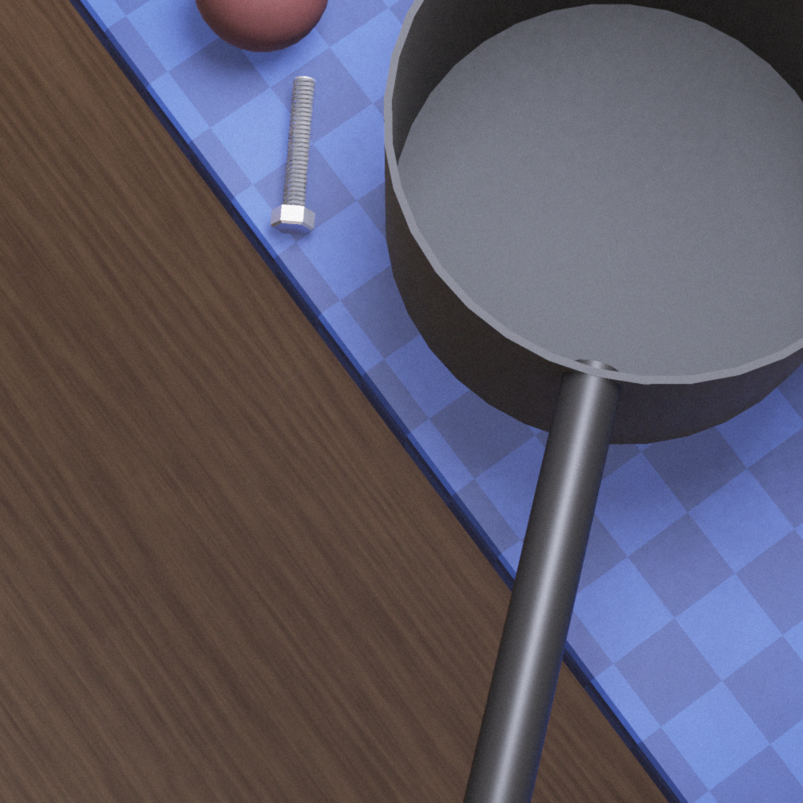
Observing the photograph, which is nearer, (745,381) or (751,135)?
(745,381)

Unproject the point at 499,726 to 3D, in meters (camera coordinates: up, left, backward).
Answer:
(-0.108, -0.032, -0.743)

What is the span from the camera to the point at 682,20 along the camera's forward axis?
947 millimetres

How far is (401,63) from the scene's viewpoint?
0.835 metres

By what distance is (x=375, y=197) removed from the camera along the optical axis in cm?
92.9

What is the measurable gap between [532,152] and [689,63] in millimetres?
78

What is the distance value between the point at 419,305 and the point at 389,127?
9.0 cm

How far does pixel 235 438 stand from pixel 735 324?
2.650 feet

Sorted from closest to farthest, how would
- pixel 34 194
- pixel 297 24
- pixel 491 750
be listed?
pixel 491 750
pixel 297 24
pixel 34 194

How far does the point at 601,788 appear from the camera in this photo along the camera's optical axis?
5.335 feet

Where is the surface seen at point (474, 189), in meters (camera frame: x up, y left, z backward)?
(0.088, -0.031, -0.927)

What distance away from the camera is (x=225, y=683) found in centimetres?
163.6

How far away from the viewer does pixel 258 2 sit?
2.933 ft

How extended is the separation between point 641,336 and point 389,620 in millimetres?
767

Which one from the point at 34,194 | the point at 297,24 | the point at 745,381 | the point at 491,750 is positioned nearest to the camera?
the point at 491,750

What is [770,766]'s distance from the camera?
0.879 m

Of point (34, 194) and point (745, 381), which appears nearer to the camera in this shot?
point (745, 381)

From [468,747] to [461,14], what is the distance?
2.770 ft

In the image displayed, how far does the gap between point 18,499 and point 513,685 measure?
3.185ft

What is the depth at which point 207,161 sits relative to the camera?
3.054ft

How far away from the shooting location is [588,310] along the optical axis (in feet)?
3.006

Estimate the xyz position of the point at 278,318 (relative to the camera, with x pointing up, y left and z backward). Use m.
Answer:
(0.063, 0.094, -1.701)

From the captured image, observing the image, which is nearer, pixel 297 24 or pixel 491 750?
pixel 491 750
